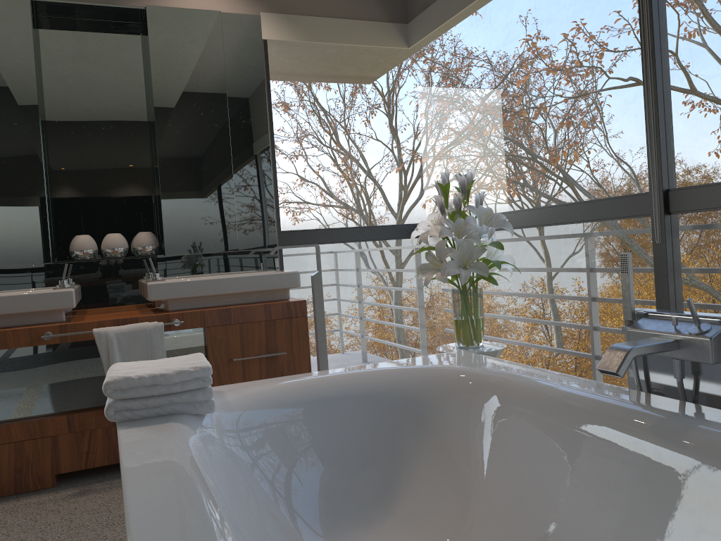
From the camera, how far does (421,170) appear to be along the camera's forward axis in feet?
80.5

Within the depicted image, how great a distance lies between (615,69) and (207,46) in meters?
2.73

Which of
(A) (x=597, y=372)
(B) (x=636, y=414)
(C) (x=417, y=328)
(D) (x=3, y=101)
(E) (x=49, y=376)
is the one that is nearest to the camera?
(B) (x=636, y=414)

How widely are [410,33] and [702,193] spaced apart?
2.29 m

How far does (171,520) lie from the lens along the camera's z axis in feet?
3.49

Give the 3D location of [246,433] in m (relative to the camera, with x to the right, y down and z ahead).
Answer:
(-0.36, 0.53, 1.94)

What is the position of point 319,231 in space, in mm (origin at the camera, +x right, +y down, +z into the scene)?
(-244, -195, 3706)

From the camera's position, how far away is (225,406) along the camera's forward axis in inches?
77.0

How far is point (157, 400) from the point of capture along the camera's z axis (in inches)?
70.1

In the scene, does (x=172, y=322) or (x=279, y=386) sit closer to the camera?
(x=279, y=386)

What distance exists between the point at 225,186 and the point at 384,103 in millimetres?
22003

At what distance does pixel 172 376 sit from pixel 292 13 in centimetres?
258

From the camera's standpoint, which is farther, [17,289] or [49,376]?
[17,289]

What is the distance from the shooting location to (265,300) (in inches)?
126

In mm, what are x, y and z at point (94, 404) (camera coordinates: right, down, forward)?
(-1205, 636, 2830)

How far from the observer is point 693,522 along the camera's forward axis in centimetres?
130

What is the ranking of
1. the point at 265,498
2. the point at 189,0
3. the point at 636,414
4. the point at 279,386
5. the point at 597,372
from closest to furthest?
1. the point at 636,414
2. the point at 265,498
3. the point at 279,386
4. the point at 189,0
5. the point at 597,372

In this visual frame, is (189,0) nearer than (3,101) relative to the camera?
No

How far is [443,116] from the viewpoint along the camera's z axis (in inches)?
933

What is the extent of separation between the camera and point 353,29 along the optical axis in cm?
378

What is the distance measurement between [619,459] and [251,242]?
96.1 inches

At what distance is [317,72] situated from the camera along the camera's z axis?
9.63 m

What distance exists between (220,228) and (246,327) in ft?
2.23
